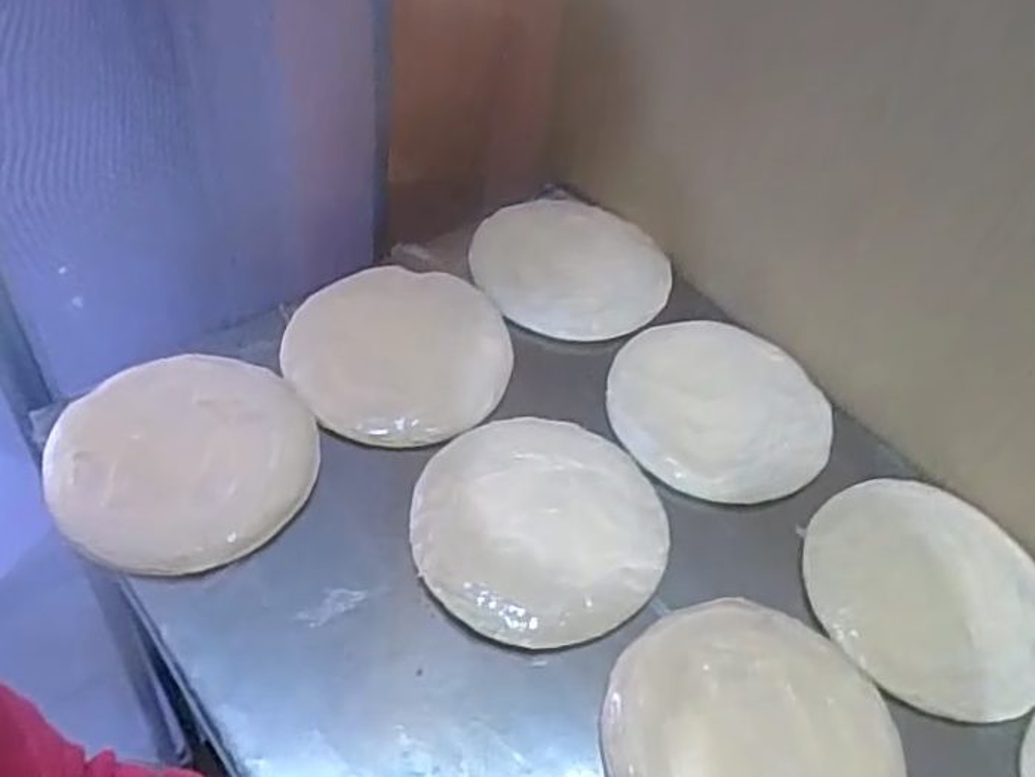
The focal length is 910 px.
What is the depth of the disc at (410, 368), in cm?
81.8
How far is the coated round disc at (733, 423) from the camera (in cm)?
81.4
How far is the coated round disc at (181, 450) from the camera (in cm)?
73.1
